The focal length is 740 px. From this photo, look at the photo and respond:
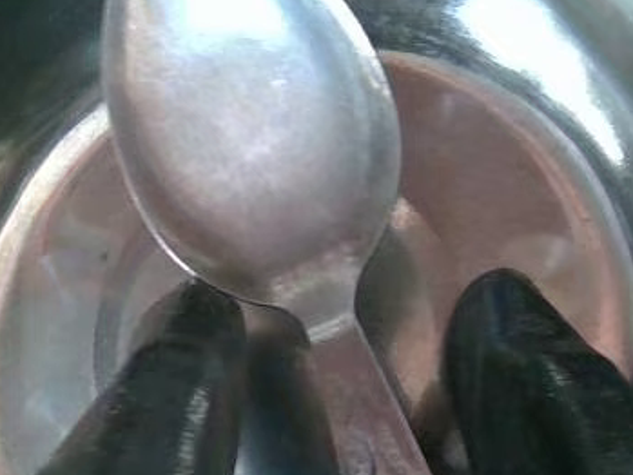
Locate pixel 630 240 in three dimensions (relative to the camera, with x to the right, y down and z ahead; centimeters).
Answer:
(4.8, 0.1, 11.5)

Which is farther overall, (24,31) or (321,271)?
(24,31)

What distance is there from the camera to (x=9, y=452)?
5.30 inches

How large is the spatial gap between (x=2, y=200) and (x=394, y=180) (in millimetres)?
76

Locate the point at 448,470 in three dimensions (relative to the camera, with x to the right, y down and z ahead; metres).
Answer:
(0.019, 0.034, 0.106)

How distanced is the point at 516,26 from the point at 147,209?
67 millimetres

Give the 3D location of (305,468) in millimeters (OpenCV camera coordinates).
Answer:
(-2, 36, 113)

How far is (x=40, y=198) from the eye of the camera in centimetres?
14.1

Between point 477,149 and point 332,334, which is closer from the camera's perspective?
point 332,334

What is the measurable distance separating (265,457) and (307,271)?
0.104ft

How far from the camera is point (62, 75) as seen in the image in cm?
13.5

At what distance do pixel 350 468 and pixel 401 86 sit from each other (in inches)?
2.83

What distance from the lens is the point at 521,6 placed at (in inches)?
4.78

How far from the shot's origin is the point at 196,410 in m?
0.073

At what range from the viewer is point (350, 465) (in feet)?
0.287

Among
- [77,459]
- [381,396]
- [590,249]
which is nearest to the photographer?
[77,459]

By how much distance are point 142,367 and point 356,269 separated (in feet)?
0.129

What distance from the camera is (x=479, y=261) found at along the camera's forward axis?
121 millimetres

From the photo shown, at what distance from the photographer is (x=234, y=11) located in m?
0.108

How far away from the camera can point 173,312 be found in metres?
0.103

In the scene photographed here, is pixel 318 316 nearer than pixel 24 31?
Yes

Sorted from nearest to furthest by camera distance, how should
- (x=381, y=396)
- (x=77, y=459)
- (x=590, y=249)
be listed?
(x=77, y=459) < (x=381, y=396) < (x=590, y=249)

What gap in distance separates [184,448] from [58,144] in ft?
0.300
